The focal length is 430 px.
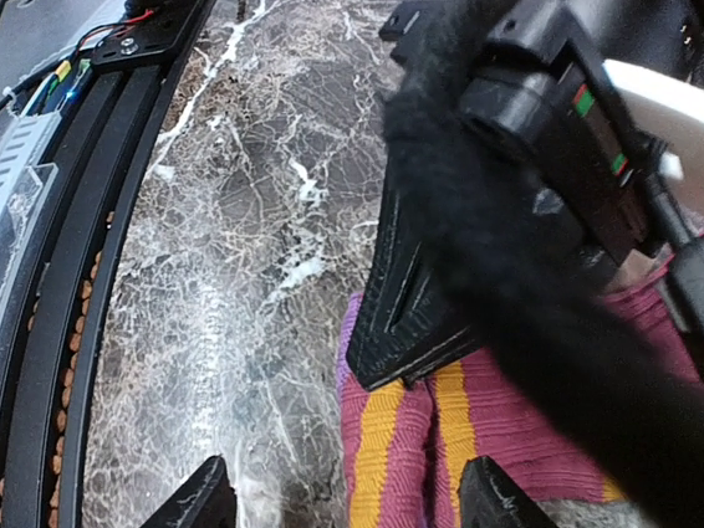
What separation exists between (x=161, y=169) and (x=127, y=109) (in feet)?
0.222

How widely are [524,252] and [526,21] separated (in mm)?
47

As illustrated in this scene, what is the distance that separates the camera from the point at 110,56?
0.816 ft

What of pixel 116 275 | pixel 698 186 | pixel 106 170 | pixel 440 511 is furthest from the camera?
pixel 106 170

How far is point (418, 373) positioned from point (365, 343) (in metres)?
0.019

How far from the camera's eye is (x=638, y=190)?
0.299ft

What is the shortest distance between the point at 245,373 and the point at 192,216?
0.255 ft

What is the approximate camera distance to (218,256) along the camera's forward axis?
170 mm

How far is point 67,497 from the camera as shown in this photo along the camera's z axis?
0.115 meters

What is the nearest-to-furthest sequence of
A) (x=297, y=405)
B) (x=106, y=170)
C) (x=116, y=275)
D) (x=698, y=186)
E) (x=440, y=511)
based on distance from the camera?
(x=698, y=186)
(x=440, y=511)
(x=297, y=405)
(x=116, y=275)
(x=106, y=170)

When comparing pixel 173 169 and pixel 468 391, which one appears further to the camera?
pixel 173 169

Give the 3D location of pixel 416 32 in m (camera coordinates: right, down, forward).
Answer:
(0.016, -0.057, 0.094)

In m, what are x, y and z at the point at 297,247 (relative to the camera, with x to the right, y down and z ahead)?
(-0.022, -0.007, 0.173)

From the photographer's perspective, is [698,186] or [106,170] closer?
[698,186]

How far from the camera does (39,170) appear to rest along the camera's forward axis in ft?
0.636

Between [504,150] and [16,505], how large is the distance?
0.653 ft

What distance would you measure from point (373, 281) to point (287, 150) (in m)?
0.103

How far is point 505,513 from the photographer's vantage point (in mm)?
66

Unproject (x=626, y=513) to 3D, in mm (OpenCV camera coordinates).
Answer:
(101, 91, 115)

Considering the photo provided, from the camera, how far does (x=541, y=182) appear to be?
3.17 inches

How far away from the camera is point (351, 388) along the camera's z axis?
0.132 meters

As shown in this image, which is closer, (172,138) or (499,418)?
(499,418)

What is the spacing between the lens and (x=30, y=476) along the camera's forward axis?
117 mm
